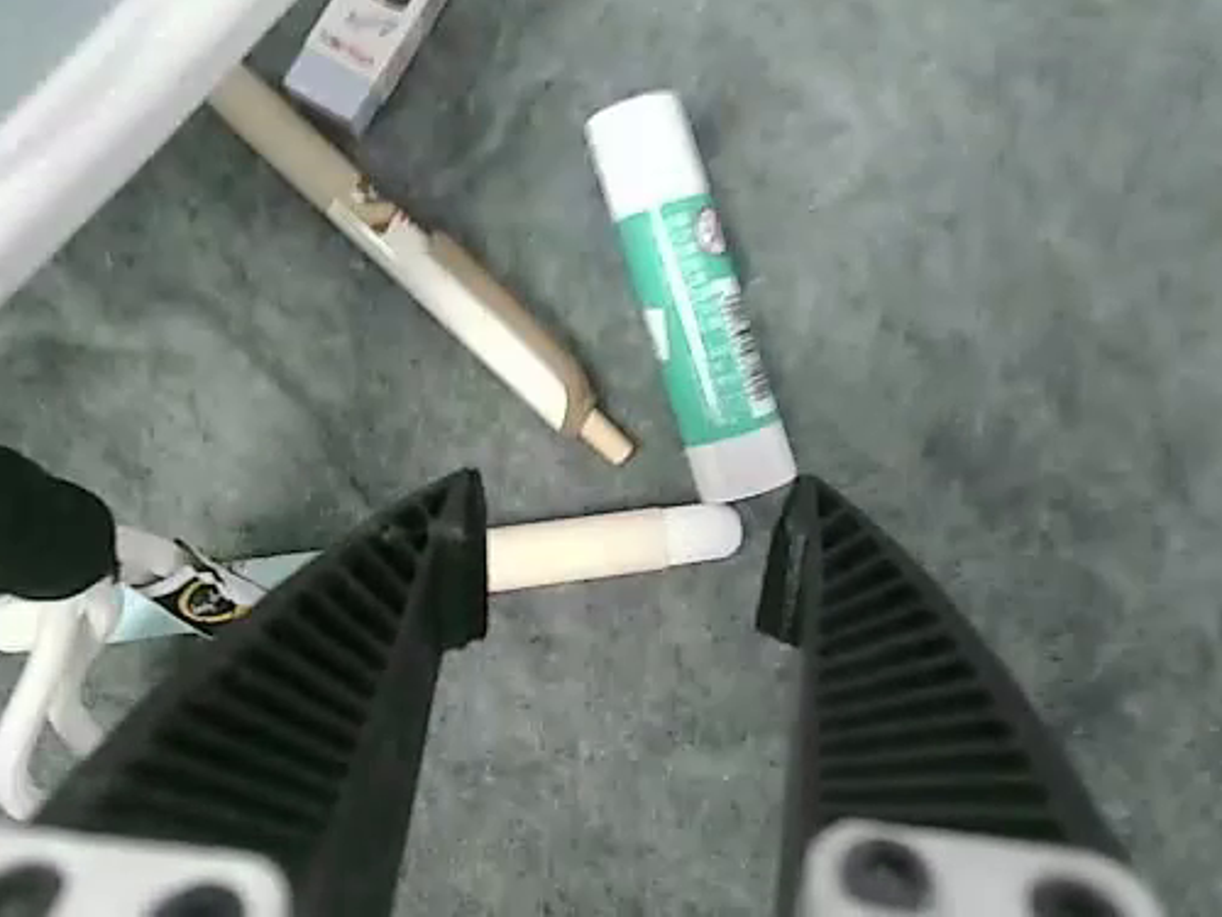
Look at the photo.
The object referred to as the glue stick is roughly 82 millimetres long.
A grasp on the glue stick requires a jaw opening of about 20 millimetres.
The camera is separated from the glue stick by 216 millimetres.
